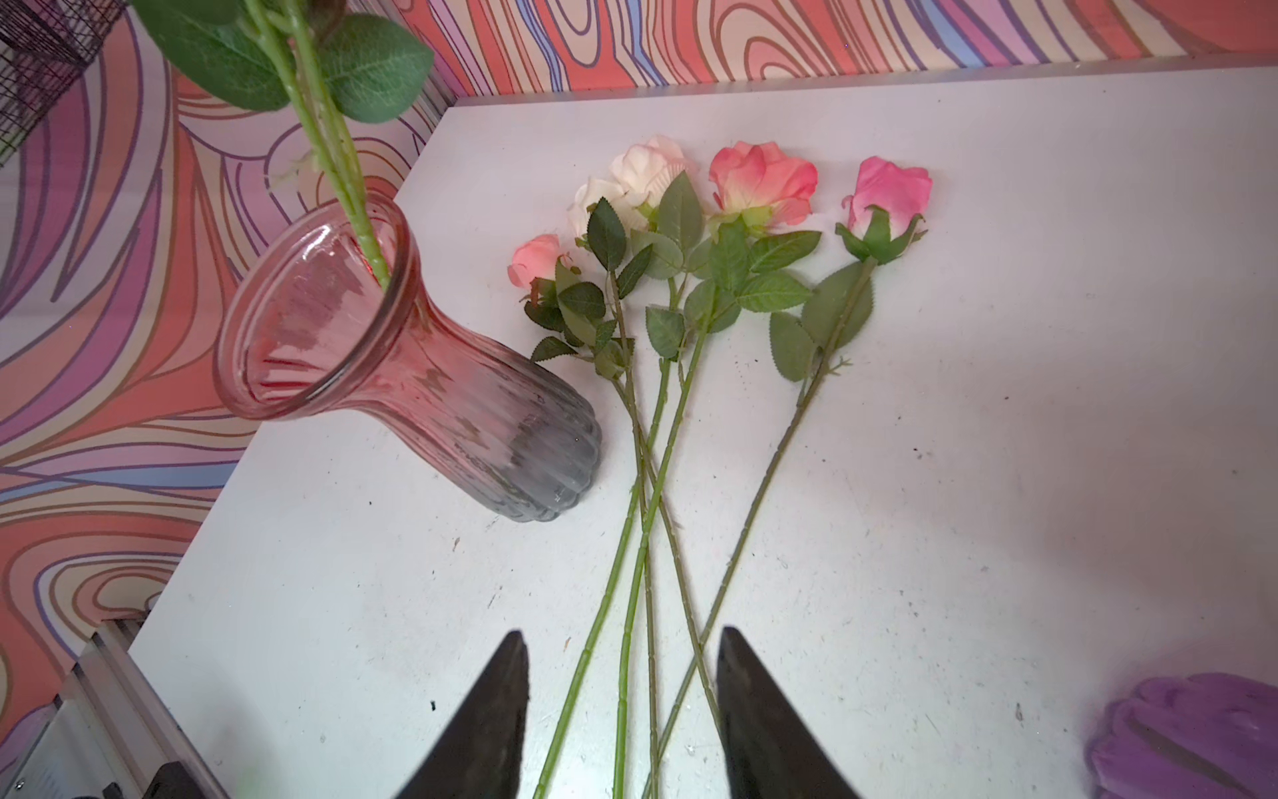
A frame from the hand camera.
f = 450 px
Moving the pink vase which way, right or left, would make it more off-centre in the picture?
left

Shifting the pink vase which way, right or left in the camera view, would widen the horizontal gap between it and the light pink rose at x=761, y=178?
left

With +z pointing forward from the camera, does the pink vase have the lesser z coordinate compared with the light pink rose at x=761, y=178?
yes

